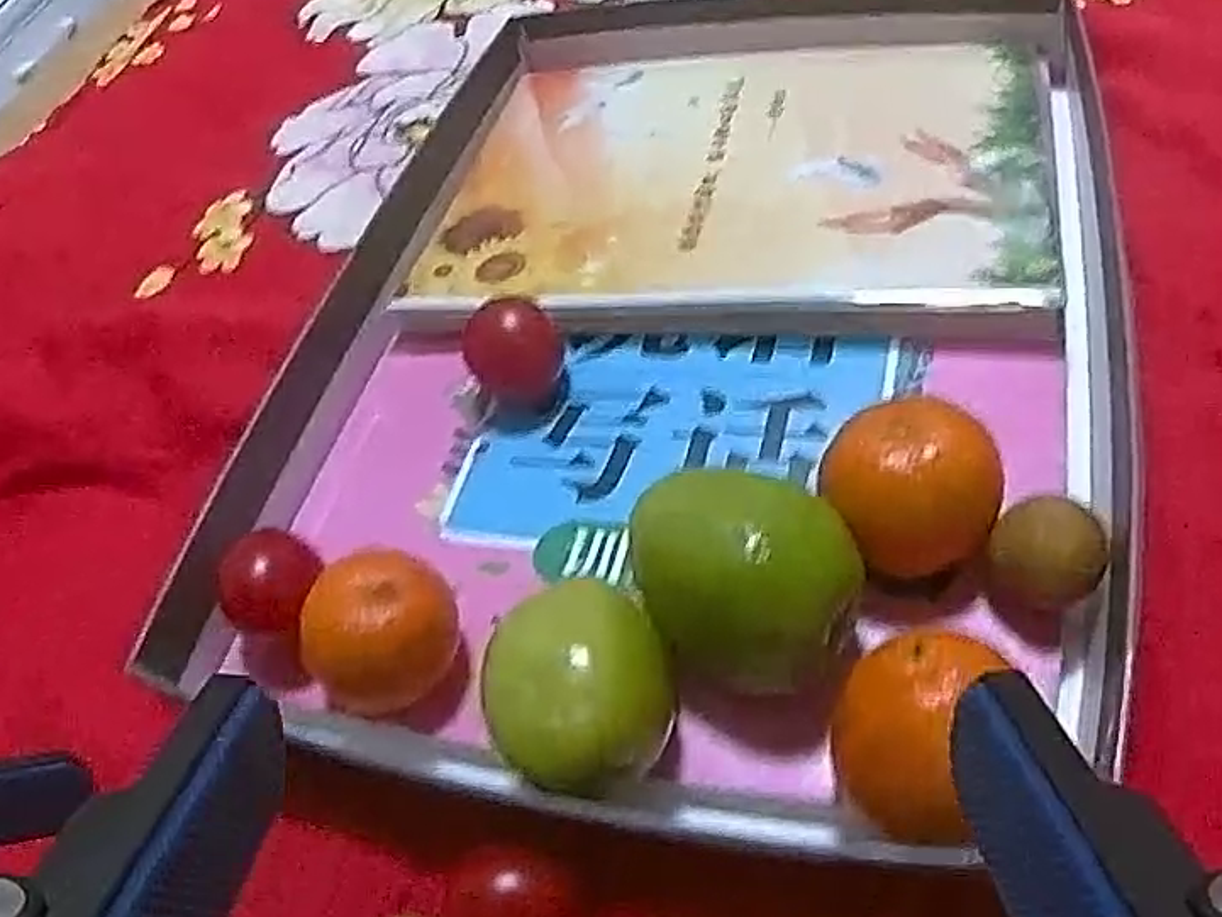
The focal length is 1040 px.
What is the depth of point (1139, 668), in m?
0.199
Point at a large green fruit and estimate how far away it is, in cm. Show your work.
Location: (743, 565)
Edges: (631, 516), (841, 629)
Size in pixels = √((841 − 631)² + (629 − 516)²) = 238 px
Real size ≈ 5.0 cm
Depth = focal length × real size ÷ size in pixels = 1040 × 5.0 ÷ 238 = 21.8 cm
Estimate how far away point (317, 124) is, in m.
0.438
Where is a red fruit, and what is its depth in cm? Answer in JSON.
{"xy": [517, 909], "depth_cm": 19.1}
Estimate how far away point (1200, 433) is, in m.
0.230
